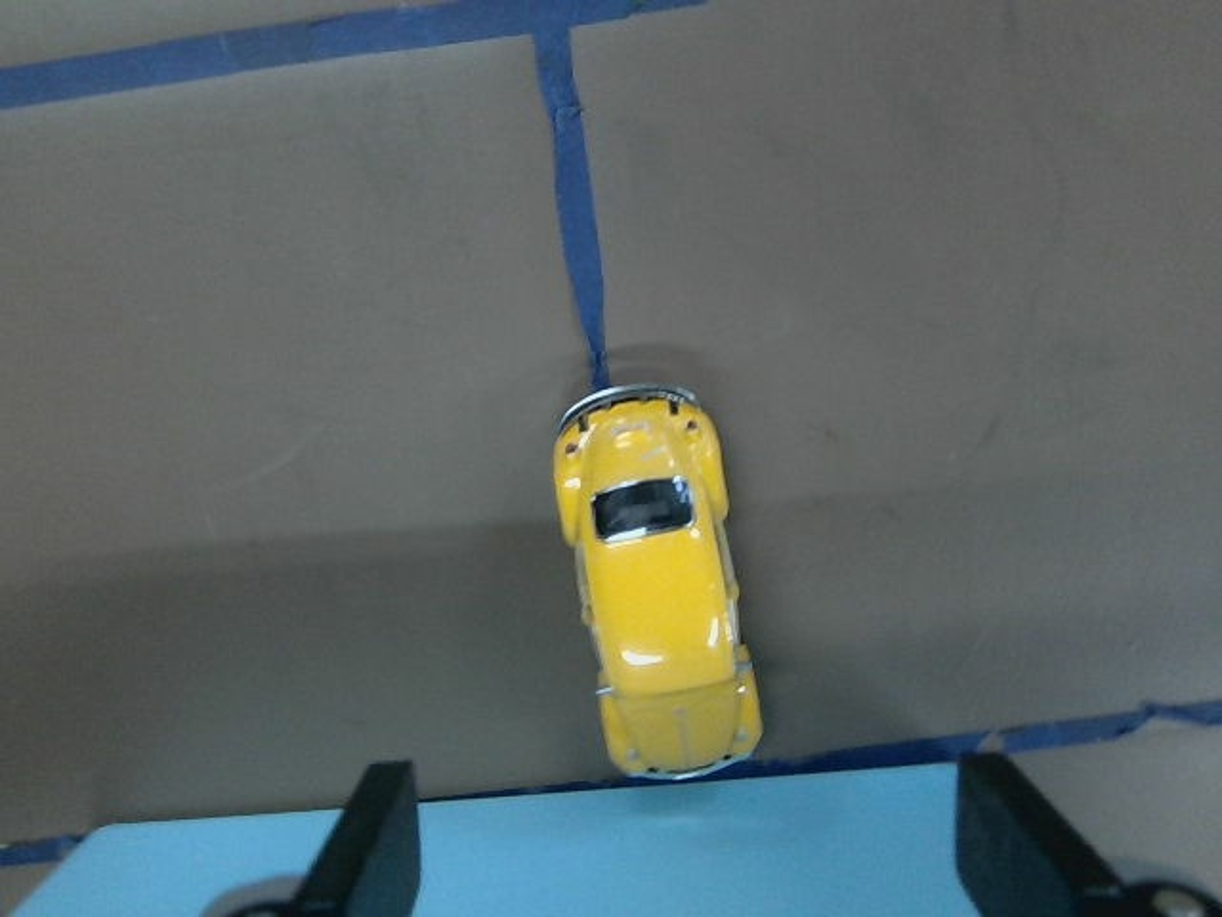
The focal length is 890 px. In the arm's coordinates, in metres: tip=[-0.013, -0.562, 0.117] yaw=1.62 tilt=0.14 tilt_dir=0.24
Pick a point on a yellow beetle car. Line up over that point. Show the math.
Yellow beetle car: at (642, 501)
Spot straight below the gripper: (650, 598)
Offset right in the image ≈ -0.002 m
Offset up in the image ≈ 0.025 m
Image right, in the arm's axes = (cos(yaw), sin(yaw)) = (cos(1.62), sin(1.62)) = (-0.049, 0.999)
Image up, in the arm's axes = (-sin(yaw), cos(yaw)) = (-0.999, -0.049)
Move = offset right × image right + offset up × image up = -0.002 × (-0.049, 0.999) + 0.025 × (-0.999, -0.049) = (-0.025, -0.003) m
Goal = tip + move = (-0.013, -0.562) + (-0.025, -0.003) = (-0.038, -0.565) m
Distance to move = √((-0.025)² + (-0.003)²) = 0.025 m
Lined up before the move (within 0.02 m)? 0.025 ≥ 0.02, so no
